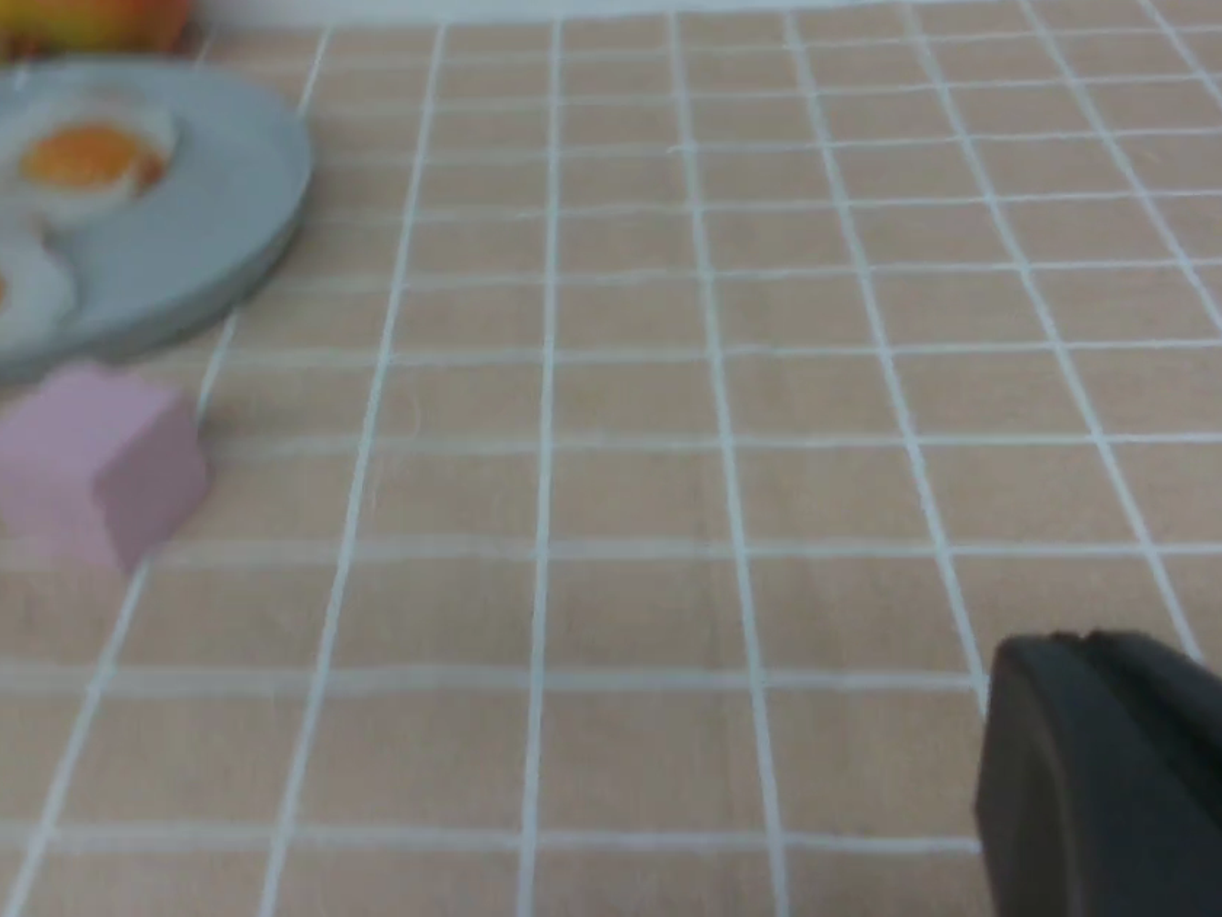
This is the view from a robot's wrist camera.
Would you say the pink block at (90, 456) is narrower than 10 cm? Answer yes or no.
yes
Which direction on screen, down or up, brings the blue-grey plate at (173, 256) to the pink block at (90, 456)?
down
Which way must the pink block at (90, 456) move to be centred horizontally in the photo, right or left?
right
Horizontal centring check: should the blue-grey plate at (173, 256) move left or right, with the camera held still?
right
